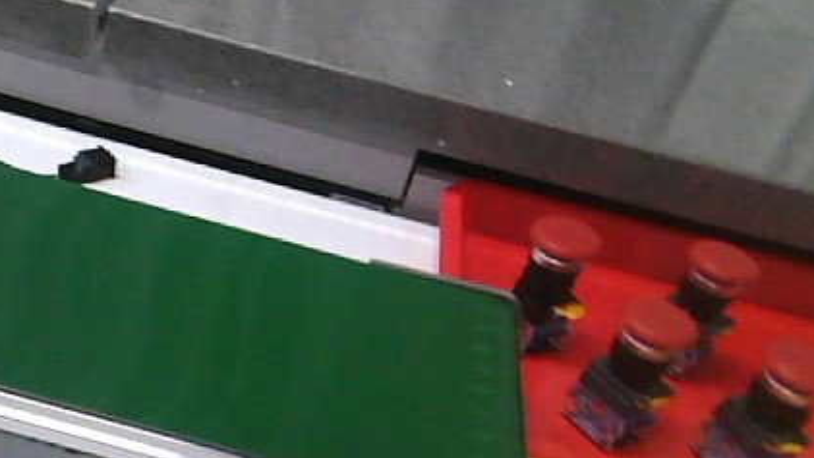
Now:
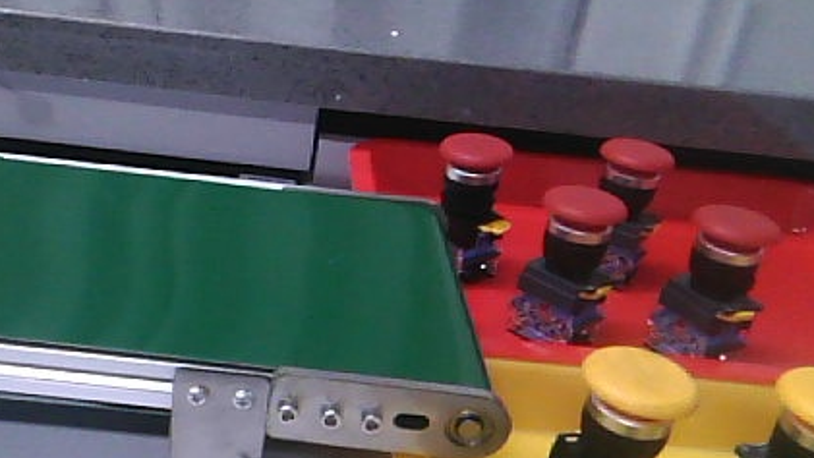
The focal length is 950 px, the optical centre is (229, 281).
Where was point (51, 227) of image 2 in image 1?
[153, 282]
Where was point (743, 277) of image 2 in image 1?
[797, 415]
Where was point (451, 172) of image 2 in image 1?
[536, 255]
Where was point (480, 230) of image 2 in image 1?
[554, 312]
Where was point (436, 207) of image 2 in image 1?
[513, 300]
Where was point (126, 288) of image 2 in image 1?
[213, 365]
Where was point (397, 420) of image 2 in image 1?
out of view
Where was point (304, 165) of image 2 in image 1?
[396, 193]
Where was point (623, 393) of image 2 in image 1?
out of view
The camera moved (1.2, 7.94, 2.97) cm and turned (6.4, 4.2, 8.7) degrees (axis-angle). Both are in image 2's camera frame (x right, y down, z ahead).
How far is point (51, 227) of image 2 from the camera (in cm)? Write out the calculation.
Same point in image 1: (153, 282)
Lens distortion: small
Without the rotation = (153, 282) rotated by (-6.4, -4.2, -8.7) degrees = (91, 406)
Parallax in y = 406 - 227 = 179 px
Pixels from centre = 406 - 281 = 125 px
Depth = (focal length * move down - pixels from centre * move ahead) / parallax = (950 * 7.94 - 125 * 2.97) / 179 = (7543 - 371.25) / 179 = 7171.75 / 179 = 40.1 cm
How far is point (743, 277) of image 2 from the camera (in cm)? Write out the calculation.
Same point in image 1: (797, 415)
Lens distortion: small
Without the rotation = (797, 415) rotated by (-6.4, -4.2, -8.7) degrees = (736, 436)
Parallax in y = 436 - 277 = 159 px
Pixels from centre = 436 - 281 = 155 px
Depth = (focal length * move down - pixels from centre * move ahead) / parallax = (950 * 7.94 - 155 * 2.97) / 159 = (7543 - 460.35) / 159 = 7082.65 / 159 = 44.5 cm
